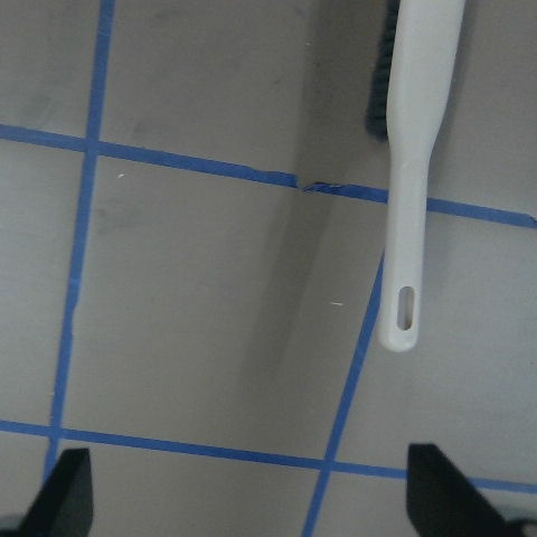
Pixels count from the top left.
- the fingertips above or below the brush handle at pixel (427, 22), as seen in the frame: below
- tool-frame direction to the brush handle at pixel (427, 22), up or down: up
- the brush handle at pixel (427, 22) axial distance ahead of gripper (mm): 169
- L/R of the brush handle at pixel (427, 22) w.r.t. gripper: right
